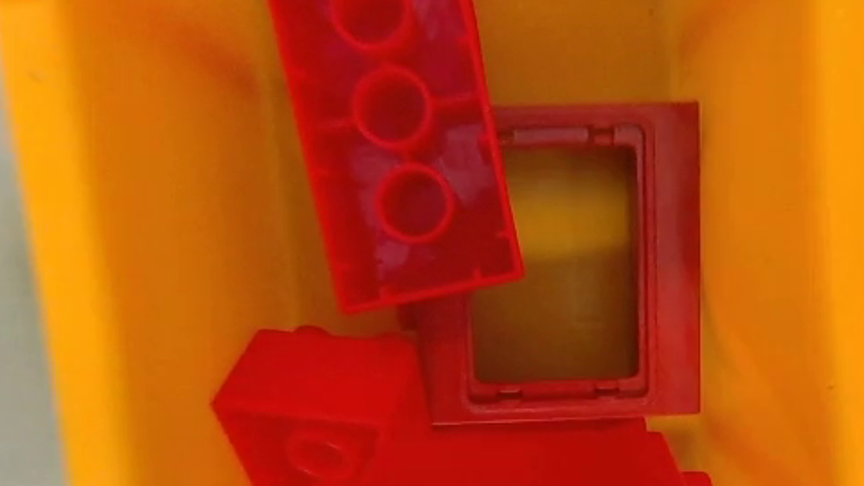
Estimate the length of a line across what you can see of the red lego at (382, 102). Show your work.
Physical size ≈ 3.2 cm
Edge pixels: (297, 121), (485, 81)
Size in pixels = √((485 - 297)² + (121 - 81)²) = 192 px
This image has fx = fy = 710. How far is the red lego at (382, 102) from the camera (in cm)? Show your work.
Distance = focal length · physical size / size in pixels = 710 · 3.2 / 192 = 11.8 cm
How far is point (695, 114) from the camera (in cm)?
14.2
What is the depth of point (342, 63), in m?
0.114
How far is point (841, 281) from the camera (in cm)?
10.1
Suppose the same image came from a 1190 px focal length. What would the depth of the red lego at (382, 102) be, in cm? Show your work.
Distance = focal length · physical size / size in pixels = 1190 · 3.2 / 192 = 19.8 cm
